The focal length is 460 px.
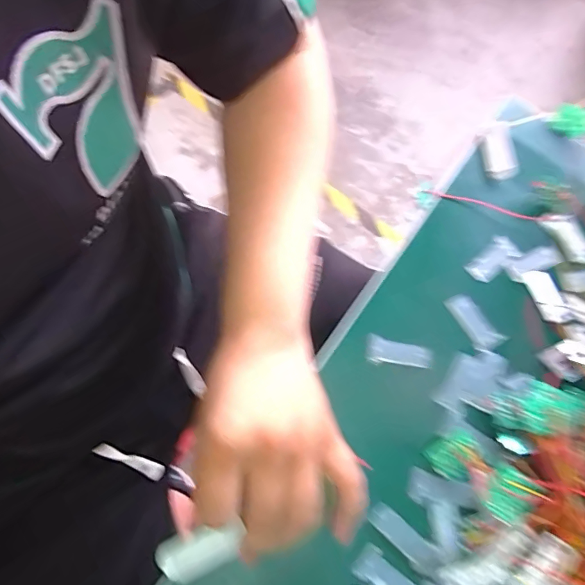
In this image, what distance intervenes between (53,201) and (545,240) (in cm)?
40.1

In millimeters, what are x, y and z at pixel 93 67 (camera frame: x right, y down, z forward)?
(-95, -108, 219)

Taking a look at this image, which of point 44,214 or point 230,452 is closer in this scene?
point 44,214

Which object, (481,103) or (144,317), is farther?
(481,103)

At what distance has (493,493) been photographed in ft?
1.070

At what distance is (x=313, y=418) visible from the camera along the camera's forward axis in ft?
0.996

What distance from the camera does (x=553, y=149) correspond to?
45.7 cm

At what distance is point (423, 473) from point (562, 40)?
176.6 centimetres

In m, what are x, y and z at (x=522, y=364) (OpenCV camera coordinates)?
(0.188, 0.059, 0.373)

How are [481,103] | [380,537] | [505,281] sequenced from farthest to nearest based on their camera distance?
[481,103], [505,281], [380,537]

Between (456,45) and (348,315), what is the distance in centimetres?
149.4

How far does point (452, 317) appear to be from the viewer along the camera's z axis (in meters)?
0.387

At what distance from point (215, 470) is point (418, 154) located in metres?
1.219

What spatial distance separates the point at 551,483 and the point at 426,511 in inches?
3.48

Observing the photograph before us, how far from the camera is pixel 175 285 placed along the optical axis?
1.511 feet

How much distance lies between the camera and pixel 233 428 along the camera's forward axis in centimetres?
26.9

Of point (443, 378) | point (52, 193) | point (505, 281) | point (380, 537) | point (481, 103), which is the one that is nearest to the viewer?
point (52, 193)

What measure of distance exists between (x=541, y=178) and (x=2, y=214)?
0.437 m

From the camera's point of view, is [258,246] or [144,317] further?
[144,317]

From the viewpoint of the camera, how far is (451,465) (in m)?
0.338

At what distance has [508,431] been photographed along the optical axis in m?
0.345

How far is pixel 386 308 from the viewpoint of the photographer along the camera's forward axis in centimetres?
39.7

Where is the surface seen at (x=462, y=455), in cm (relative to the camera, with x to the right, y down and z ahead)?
(12.6, 12.0, 33.7)
